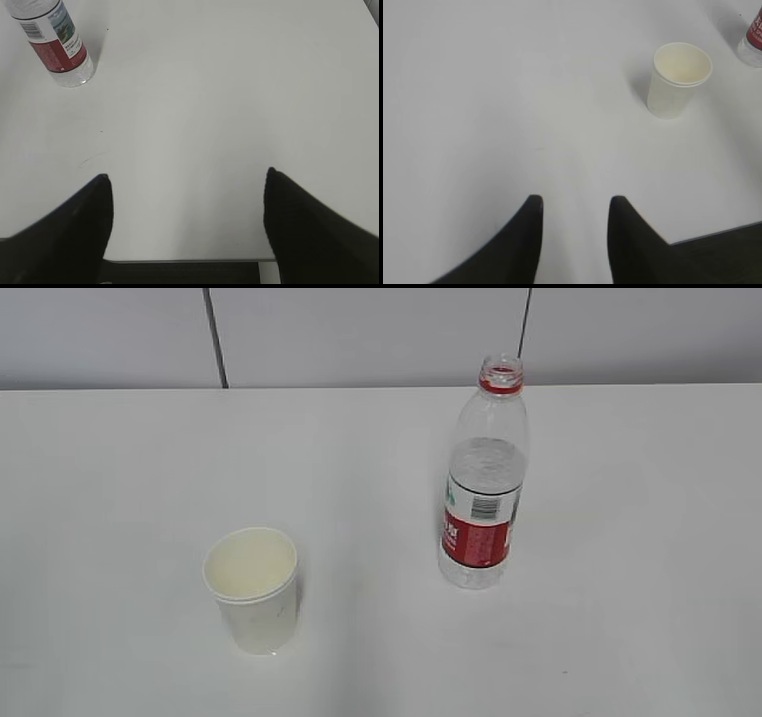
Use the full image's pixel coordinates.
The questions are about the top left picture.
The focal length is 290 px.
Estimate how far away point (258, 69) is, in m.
0.45
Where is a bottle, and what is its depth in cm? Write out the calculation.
Pixel: (56, 41)
Endpoints: (33, 49), (72, 22)
Size in pixels = sqrt((72 - 33)**2 + (49 - 22)**2) = 47 px
Real size ~ 6.2 cm
Distance = focal length * real size / size in pixels = 290 * 6.2 / 47 = 38.3 cm
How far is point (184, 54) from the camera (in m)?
0.48
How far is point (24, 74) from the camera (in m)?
0.48
